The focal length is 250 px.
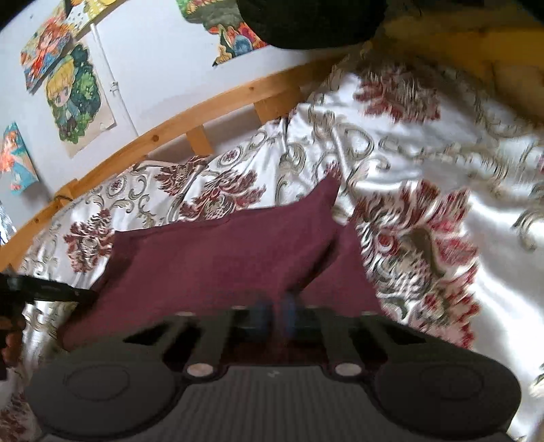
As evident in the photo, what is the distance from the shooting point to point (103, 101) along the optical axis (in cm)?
56.3

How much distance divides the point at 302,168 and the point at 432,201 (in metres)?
0.23

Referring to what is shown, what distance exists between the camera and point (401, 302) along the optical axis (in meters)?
0.17

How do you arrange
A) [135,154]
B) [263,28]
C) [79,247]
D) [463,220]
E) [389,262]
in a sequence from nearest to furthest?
[463,220] < [389,262] < [263,28] < [79,247] < [135,154]

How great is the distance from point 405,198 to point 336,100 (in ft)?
0.85

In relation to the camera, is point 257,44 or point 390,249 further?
point 257,44

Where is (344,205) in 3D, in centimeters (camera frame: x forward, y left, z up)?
(29.2, -8.4, 3.7)

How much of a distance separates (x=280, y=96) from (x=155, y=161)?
1.224 feet

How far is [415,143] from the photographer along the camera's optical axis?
27.0 centimetres

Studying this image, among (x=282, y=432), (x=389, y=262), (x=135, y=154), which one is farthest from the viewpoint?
(x=135, y=154)

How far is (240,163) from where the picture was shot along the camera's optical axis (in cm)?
46.9

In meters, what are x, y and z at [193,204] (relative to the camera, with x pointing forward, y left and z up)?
(0.434, 0.145, 0.057)

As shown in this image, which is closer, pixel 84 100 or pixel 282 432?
pixel 282 432

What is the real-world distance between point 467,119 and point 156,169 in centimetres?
67.7

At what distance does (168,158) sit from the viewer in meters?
0.63

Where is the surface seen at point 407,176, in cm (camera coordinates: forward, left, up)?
(22.7, -13.4, 6.1)

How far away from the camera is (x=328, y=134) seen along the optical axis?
35.6 centimetres

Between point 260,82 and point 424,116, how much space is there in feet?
1.28

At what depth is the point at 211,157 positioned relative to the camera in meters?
0.59

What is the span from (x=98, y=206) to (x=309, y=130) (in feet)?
1.76

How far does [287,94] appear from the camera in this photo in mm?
532

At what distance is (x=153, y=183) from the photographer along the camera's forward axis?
57.6cm

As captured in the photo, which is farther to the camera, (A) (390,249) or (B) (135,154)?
(B) (135,154)
